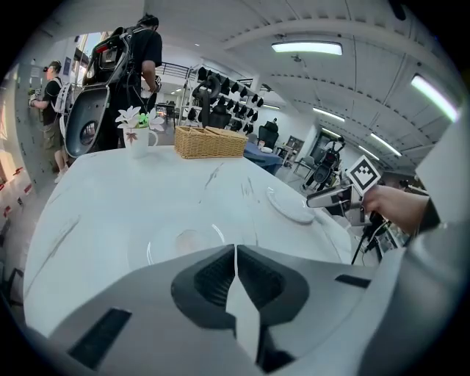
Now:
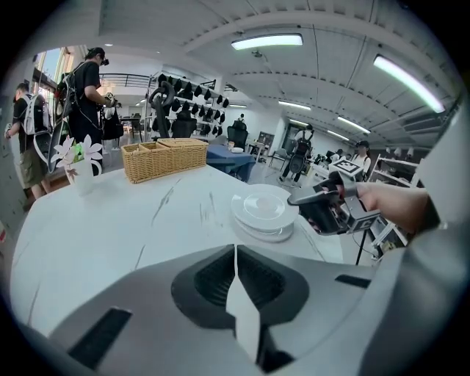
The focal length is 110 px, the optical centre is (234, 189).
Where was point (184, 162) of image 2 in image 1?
[227, 150]
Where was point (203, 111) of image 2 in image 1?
[237, 108]
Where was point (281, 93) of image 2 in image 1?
[317, 100]
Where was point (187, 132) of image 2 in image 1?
[220, 125]
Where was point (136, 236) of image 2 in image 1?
[192, 195]
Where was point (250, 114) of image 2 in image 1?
[283, 117]
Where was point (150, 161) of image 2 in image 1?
[202, 143]
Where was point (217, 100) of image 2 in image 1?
[252, 98]
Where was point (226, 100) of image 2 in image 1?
[261, 99]
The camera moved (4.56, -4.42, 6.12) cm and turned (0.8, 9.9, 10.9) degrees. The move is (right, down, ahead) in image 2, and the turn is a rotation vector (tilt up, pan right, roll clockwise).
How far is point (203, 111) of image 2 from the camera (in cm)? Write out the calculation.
Match in image 1: (237, 108)
Lens distortion: too large to triangulate
Depth by eye ≈ 248.1 cm
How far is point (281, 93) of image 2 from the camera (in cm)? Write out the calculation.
Match in image 1: (317, 100)
Lens distortion: too large to triangulate
Depth by eye ≈ 316.6 cm
